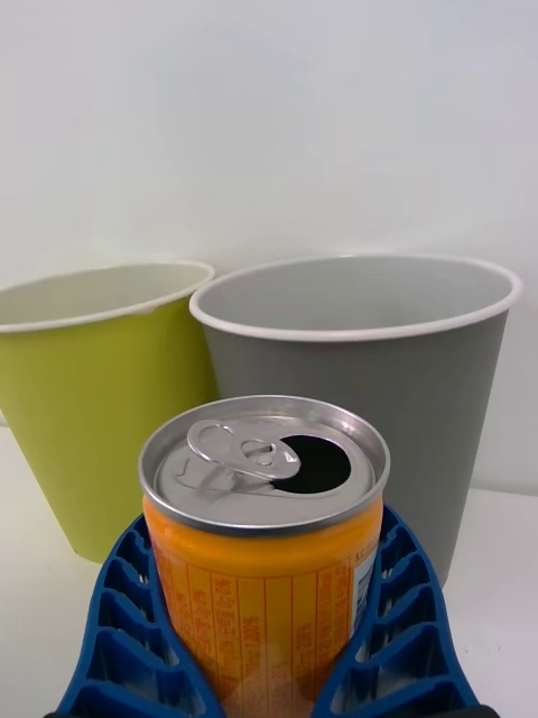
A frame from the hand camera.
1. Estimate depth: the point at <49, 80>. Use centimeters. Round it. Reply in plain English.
The point at <49, 80> has a depth from the camera of 41 centimeters.
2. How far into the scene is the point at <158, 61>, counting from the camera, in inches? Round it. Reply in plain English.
The camera sees the point at <158, 61> at a depth of 15 inches.
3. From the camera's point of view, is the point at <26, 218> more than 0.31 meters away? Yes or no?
yes
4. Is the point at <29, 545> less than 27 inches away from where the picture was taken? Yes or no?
yes
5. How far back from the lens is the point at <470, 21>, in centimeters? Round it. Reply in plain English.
The camera sees the point at <470, 21> at a depth of 30 centimeters.
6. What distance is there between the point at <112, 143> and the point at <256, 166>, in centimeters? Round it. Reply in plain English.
Measured point to point, the point at <112, 143> and the point at <256, 166> are 14 centimeters apart.
